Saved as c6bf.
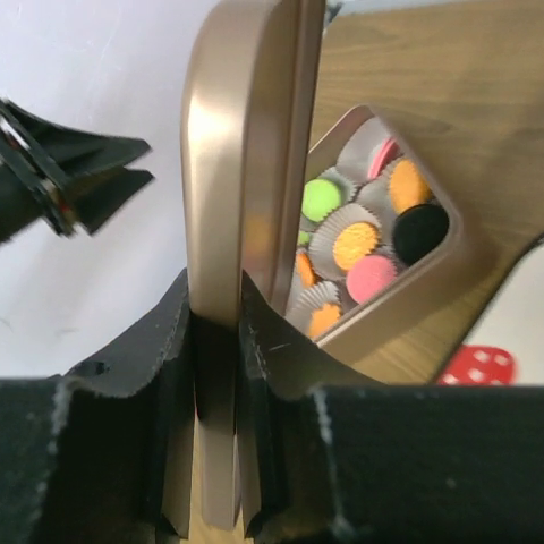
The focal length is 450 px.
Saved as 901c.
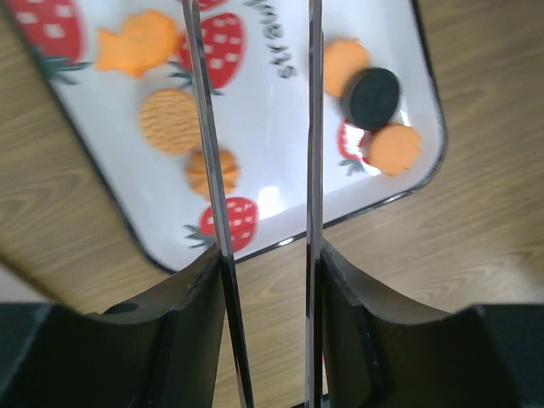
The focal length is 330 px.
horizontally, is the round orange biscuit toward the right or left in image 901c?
right
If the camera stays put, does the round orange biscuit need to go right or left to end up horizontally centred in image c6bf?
left
